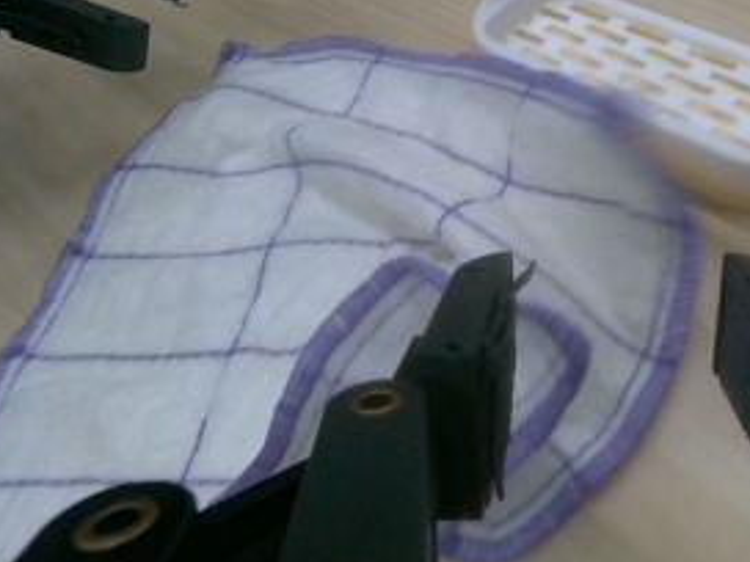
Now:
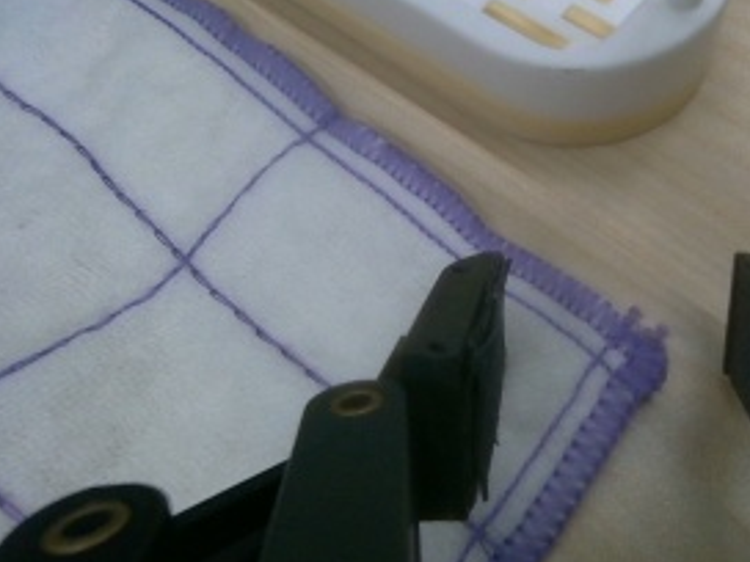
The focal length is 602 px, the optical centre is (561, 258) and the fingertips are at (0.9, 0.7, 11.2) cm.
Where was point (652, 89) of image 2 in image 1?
out of view
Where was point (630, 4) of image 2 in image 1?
out of view
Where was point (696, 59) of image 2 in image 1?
out of view
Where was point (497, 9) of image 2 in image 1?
[719, 132]
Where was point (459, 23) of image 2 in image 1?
[700, 140]
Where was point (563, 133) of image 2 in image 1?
out of view
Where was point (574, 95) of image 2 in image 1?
out of view
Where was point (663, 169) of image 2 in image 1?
out of view
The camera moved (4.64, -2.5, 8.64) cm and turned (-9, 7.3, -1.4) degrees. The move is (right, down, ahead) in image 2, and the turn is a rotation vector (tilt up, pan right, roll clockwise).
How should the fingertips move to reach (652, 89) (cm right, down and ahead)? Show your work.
In image 1: out of view, so can't triangulate
Estimated depth ≈ 12.2 cm
Right of the camera = (x - centre x) · depth / focal length = (652 - 561) · 12.2 / 602 = 1.8 cm
Down from the camera = (y - centre y) · depth / focal length = (89 - 258) · 12.2 / 602 = -3.4 cm
From the fingertips = (right, down, depth) - fingertips = (1.8, -3.4, 12.2) - (0.9, 0.7, 11.2) = (0.9, -4.1, 1.0) cm
Between the fingers? no
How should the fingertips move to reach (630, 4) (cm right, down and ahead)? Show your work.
In image 1: out of view, so can't triangulate
Estimated depth ≈ 13.5 cm
Right of the camera = (x - centre x) · depth / focal length = (630 - 561) · 13.5 / 602 = 1.5 cm
Down from the camera = (y - centre y) · depth / focal length = (4 - 258) · 13.5 / 602 = -5.7 cm
From the fingertips = (right, down, depth) - fingertips = (1.5, -5.7, 13.5) - (0.9, 0.7, 11.2) = (0.6, -6.4, 2.3) cm
Between the fingers? no
